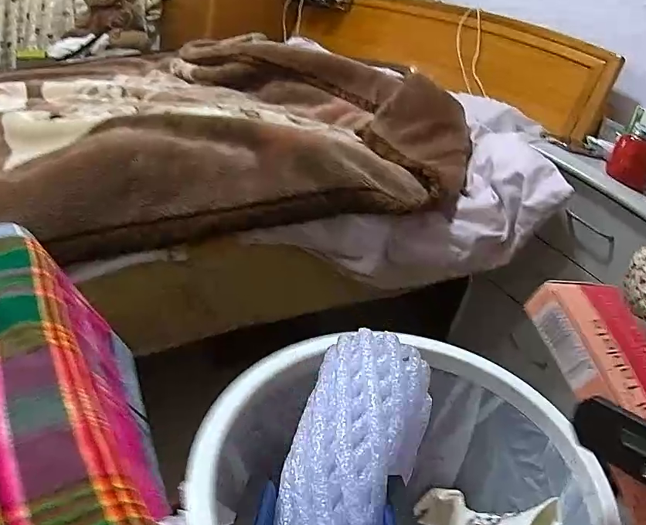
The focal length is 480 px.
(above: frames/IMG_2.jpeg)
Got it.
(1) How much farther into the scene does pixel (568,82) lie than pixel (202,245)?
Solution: 409 mm
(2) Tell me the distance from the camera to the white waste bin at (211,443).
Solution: 214 mm
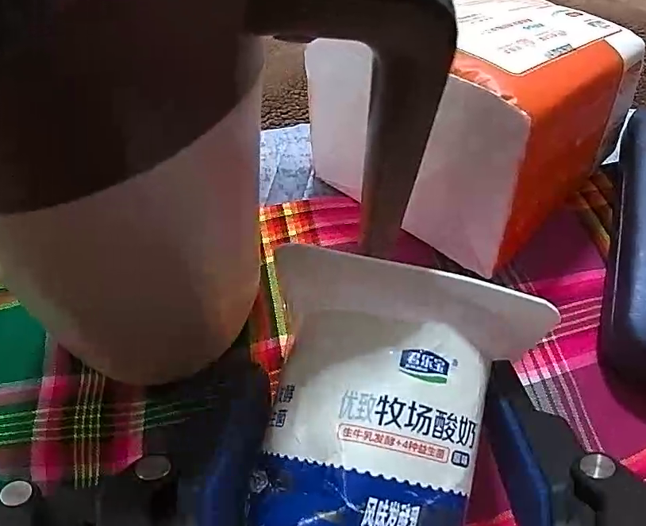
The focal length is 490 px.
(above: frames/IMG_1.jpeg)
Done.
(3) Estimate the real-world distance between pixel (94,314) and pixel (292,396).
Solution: 46 mm
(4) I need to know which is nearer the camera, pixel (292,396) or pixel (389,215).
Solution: pixel (292,396)
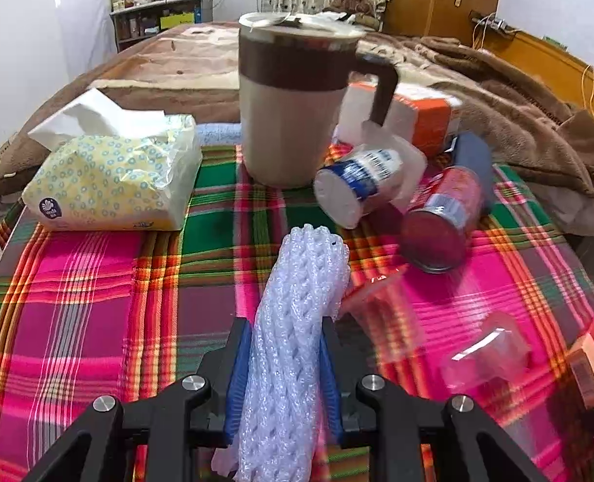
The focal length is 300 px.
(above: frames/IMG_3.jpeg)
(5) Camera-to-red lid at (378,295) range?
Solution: 181 mm
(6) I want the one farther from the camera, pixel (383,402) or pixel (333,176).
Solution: pixel (333,176)
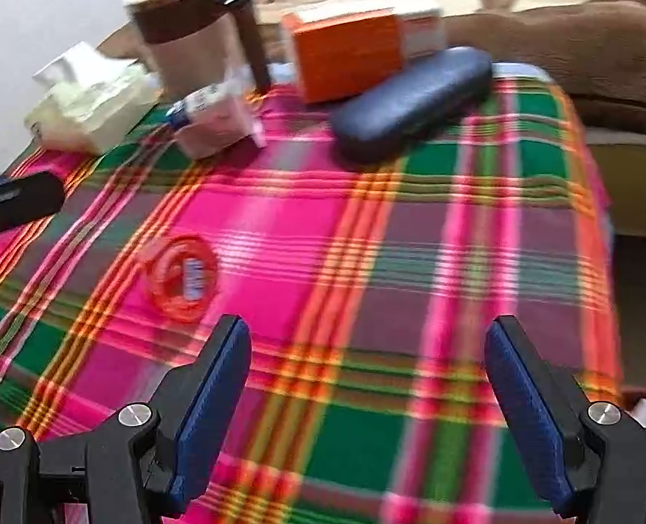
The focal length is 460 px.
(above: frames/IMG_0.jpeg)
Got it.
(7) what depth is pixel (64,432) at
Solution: 202 mm
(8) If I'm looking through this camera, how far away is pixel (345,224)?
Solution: 263 mm
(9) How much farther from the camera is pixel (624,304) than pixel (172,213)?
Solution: 373 mm
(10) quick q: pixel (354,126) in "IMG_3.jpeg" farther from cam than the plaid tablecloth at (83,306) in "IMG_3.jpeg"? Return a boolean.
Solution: true
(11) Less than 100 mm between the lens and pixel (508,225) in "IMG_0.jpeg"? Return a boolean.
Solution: false
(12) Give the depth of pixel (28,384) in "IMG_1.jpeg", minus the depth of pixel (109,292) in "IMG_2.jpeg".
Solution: -428 mm
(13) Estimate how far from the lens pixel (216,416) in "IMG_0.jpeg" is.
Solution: 93 mm
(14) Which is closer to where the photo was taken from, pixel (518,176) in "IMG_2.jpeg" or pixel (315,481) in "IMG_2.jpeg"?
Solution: pixel (315,481) in "IMG_2.jpeg"
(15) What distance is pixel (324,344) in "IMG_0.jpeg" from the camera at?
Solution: 211 mm
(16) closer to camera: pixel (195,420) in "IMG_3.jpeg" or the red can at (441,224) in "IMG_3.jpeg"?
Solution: pixel (195,420) in "IMG_3.jpeg"
